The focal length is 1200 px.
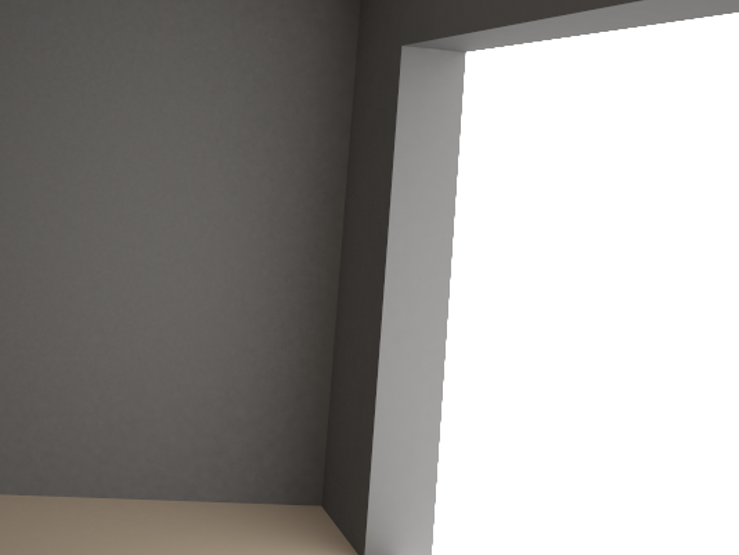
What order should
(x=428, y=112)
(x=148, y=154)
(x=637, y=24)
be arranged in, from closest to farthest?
(x=637, y=24)
(x=428, y=112)
(x=148, y=154)

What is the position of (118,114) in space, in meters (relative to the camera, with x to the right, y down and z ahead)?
(-1.20, -0.76, 5.67)

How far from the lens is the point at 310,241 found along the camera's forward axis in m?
6.01

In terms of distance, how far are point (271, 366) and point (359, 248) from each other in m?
0.76

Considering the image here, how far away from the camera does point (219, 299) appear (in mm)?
5924

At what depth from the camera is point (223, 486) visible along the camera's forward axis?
604 cm

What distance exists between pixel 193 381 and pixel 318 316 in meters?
0.69

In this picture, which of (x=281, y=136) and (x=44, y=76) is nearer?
(x=44, y=76)

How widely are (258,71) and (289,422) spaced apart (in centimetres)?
171

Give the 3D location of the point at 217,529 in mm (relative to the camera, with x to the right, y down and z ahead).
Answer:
(-685, 1096, 5659)

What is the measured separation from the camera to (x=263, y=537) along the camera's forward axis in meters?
5.63

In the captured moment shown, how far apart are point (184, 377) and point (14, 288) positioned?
92cm

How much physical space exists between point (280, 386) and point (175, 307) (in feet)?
2.12

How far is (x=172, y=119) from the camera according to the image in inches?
226

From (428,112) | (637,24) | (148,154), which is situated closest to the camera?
(637,24)

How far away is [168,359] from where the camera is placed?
5.89 metres

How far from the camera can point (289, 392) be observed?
19.9 feet

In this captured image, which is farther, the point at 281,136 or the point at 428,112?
the point at 281,136

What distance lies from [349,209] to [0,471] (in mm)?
2038

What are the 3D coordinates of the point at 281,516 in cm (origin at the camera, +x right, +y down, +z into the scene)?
(-42, 109, 595)

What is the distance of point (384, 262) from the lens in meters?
5.38

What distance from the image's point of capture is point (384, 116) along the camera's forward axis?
546 centimetres

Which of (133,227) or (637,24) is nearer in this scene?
(637,24)
